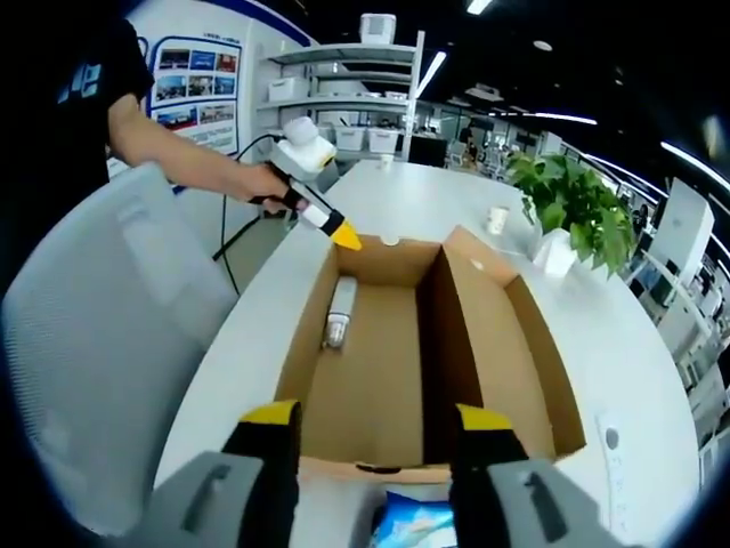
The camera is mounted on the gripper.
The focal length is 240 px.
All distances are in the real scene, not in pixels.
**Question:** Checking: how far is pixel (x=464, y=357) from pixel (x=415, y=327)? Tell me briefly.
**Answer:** Approximately 13 cm.

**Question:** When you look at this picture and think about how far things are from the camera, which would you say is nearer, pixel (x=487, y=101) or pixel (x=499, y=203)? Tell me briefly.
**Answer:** The nearer one is pixel (x=499, y=203).

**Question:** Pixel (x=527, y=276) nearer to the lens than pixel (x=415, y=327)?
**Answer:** no

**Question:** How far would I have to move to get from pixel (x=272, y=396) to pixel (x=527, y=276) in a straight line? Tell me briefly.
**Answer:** I'd say 54 cm.

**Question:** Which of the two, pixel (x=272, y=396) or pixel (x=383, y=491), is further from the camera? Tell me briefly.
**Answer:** Pixel (x=272, y=396) is further away.

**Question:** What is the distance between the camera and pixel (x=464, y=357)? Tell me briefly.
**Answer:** It's 21 cm away.

